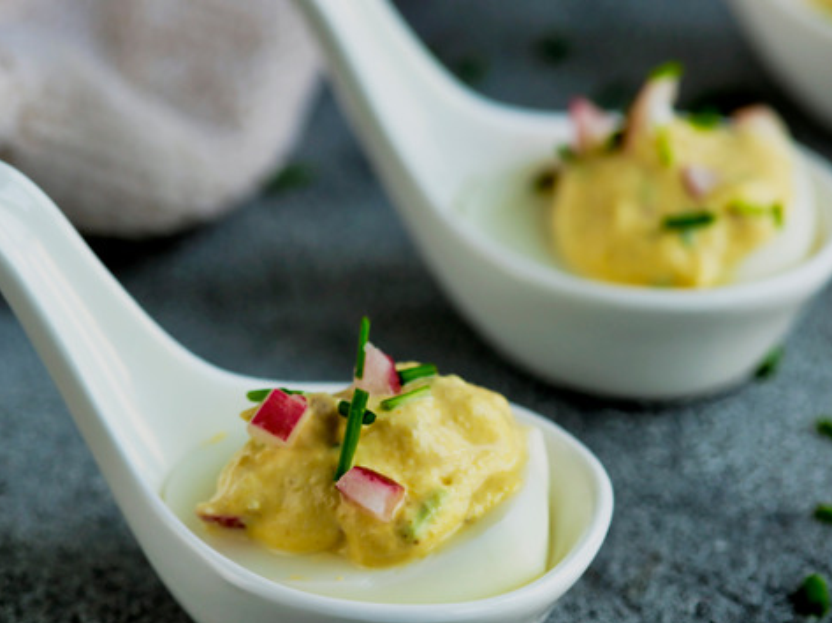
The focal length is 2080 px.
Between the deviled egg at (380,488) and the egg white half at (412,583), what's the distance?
14 mm
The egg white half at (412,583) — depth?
285 mm
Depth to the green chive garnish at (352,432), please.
285 mm
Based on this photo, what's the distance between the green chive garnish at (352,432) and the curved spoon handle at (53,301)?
48 mm
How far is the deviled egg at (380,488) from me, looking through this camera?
283 mm
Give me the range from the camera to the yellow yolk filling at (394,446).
287 mm
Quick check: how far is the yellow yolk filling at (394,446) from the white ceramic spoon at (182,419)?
41 mm
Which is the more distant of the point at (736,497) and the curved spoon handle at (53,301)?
the point at (736,497)
